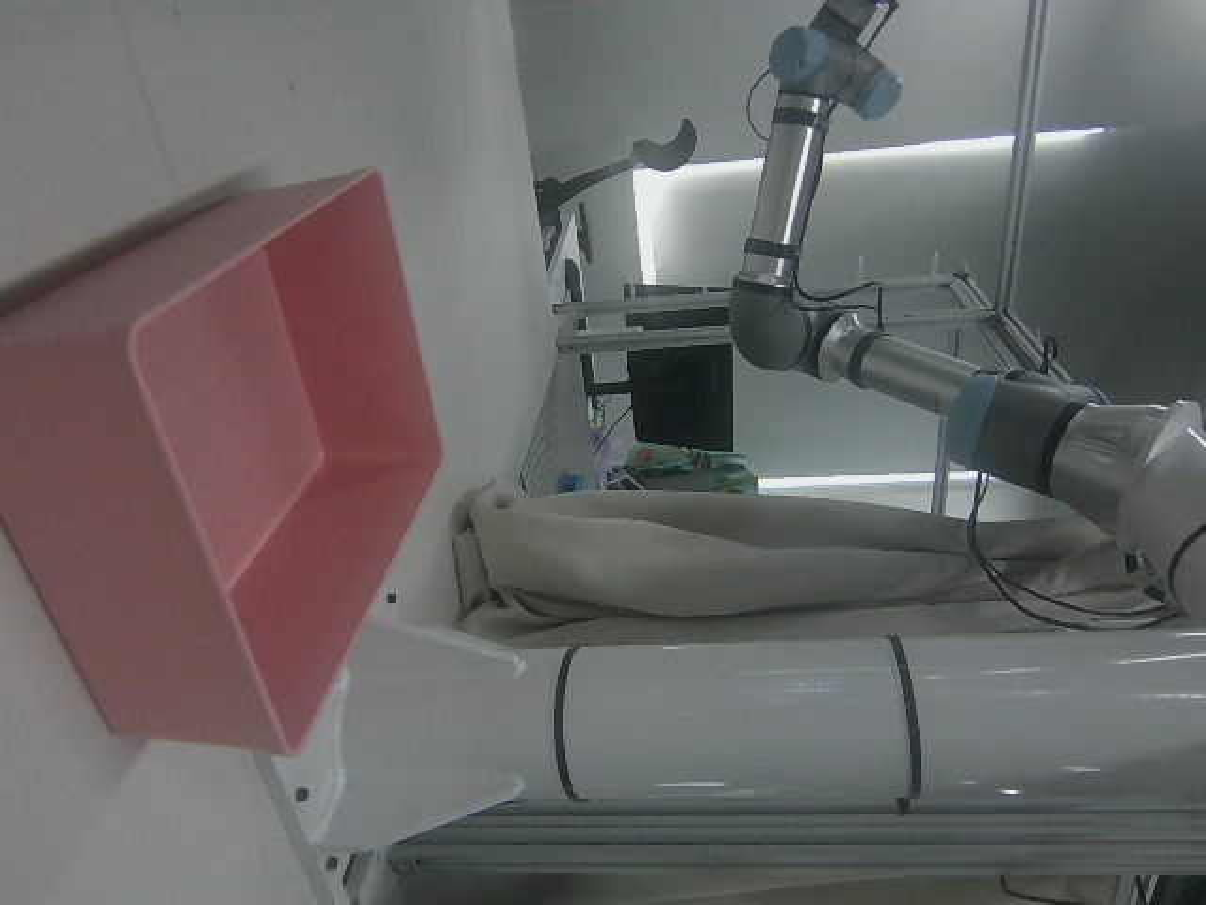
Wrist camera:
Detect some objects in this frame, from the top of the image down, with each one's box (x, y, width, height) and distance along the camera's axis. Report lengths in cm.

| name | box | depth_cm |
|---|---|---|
| metal frame | [995, 0, 55, 313] | 150.3 |
| pink plastic box | [0, 172, 441, 580] | 56.6 |
| metal frame | [554, 273, 443, 81] | 180.7 |
| beige cloth | [456, 483, 695, 164] | 101.9 |
| metal frame | [390, 803, 816, 76] | 79.9 |

